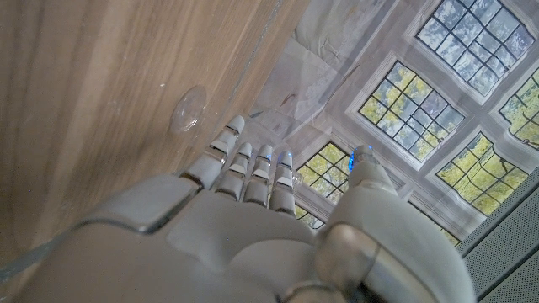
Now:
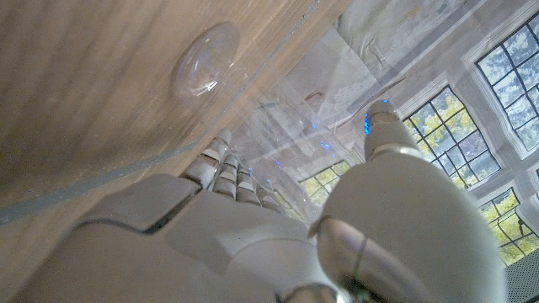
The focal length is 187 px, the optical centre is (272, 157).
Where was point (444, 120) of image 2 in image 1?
[402, 90]
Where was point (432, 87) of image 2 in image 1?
[384, 65]
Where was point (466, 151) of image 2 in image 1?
[430, 110]
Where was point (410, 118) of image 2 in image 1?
[373, 95]
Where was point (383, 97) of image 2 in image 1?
[346, 84]
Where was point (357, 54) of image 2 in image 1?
[316, 54]
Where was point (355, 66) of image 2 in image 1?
[317, 65]
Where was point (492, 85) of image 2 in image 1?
[434, 50]
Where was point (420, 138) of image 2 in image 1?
[386, 110]
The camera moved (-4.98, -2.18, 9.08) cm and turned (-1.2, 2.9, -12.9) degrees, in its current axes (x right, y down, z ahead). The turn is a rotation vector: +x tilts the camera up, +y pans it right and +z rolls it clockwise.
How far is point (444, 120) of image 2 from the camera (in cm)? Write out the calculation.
Match in image 1: (402, 90)
Lens distortion: small
Without the rotation = (402, 90) rotated by (1.2, -2.9, 12.9) degrees = (401, 117)
Parallax in x = 401 - 444 = -43 px
Pixels from centre = 401 - 272 = 129 px
Depth = (focal length * move right - pixels from centre * move ahead) / parallax = (187 * (-4.98) - 129 * 9.08) / (-43) = (-931.26 - 1171.32) / (-43) = -2102.58 / (-43) = 48.9 cm
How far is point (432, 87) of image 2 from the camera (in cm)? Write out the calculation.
Match in image 1: (384, 65)
Lens distortion: small, but non-square pixels can throw off triangulation
Estimated depth ~ 46.7 cm
